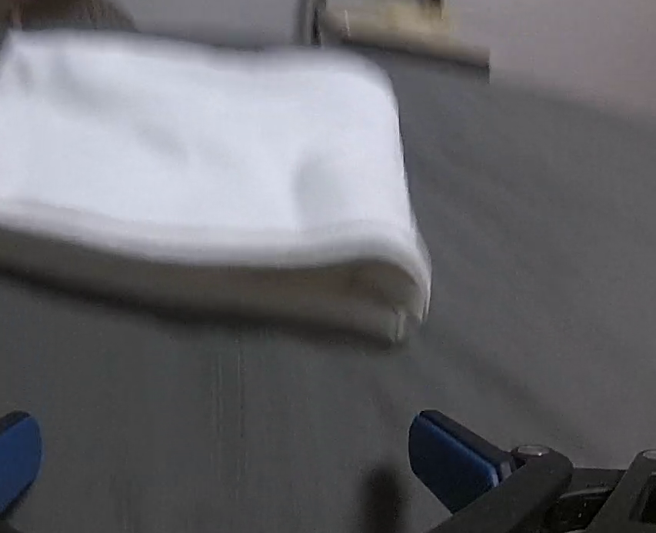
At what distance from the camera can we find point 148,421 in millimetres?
161

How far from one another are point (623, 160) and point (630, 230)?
175 mm

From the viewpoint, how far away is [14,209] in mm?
180

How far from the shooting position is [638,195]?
42.5cm

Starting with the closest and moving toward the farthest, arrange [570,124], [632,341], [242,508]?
[242,508] < [632,341] < [570,124]

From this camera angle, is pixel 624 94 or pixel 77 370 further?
pixel 624 94

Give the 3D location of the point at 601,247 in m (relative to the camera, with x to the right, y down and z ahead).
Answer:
(0.169, -0.012, 0.325)

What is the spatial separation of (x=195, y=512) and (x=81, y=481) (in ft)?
0.106

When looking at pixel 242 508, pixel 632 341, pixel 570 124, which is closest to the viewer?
pixel 242 508

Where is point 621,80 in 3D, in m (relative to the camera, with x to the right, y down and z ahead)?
(1.126, -0.686, 1.885)

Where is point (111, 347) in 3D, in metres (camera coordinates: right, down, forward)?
(-0.072, 0.027, 0.181)

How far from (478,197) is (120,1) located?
1.538 m

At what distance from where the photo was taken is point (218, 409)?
0.171 meters

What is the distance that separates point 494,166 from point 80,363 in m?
0.316

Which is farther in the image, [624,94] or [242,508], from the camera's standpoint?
[624,94]

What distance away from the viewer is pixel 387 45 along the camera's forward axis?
127.7 cm

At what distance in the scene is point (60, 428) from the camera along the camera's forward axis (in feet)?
0.488

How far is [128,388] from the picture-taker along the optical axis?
169 mm

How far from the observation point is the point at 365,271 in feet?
0.638

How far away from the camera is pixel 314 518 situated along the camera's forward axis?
14.6 cm

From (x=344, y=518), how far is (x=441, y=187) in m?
0.236

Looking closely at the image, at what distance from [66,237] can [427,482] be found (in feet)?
0.458

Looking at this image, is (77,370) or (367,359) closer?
(77,370)
